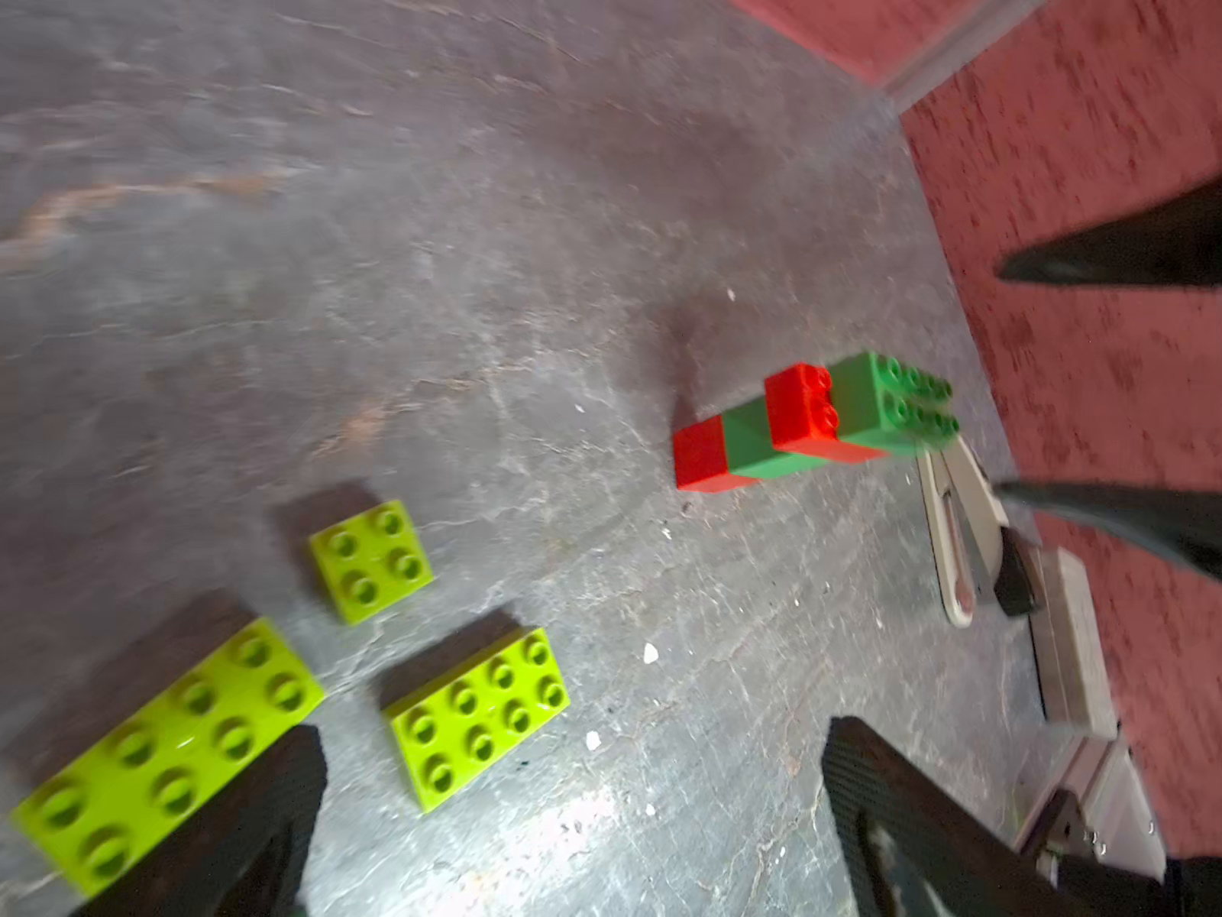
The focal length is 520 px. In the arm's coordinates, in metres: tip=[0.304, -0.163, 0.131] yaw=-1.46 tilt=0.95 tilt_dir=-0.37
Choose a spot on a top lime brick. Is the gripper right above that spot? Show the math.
Top lime brick: pixel (140, 781)
Where the gripper would land: (413, 700)
Error right in the image ≈ -0.071 m
Error up in the image ≈ -0.014 m
Image right, in the arm's axes = (cos(yaw), sin(yaw)) = (cos(-1.46), sin(-1.46)) = (0.111, -0.994)
Image up, in the arm's axes = (-sin(yaw), cos(yaw)) = (0.994, 0.111)
Move = error right × image right + error up × image up = -0.071 × (0.111, -0.994) + (-0.014) × (0.994, 0.111) = (-0.022, 0.069) m
Target = tip + move = (0.304, -0.163) + (-0.022, 0.069) = (0.282, -0.094) m
Distance to move = √((-0.022)² + 0.069²) = 0.072 m
Lined up (within 0.02 m)? 0.072 ≥ 0.02, so no
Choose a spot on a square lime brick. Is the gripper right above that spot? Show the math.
Square lime brick: pixel (369, 552)
Where the gripper would land: (413, 700)
Error right in the image ≈ -0.021 m
Error up in the image ≈ 0.046 m
Image right, in the arm's axes = (cos(yaw), sin(yaw)) = (cos(-1.46), sin(-1.46)) = (0.111, -0.994)
Image up, in the arm's axes = (-sin(yaw), cos(yaw)) = (0.994, 0.111)
Move = error right × image right + error up × image up = -0.021 × (0.111, -0.994) + 0.046 × (0.994, 0.111) = (0.043, 0.026) m
Target = tip + move = (0.304, -0.163) + (0.043, 0.026) = (0.347, -0.137) m
Distance to move = √(0.043² + 0.026²) = 0.050 m
Lined up (within 0.02 m)? 0.050 ≥ 0.02, so no
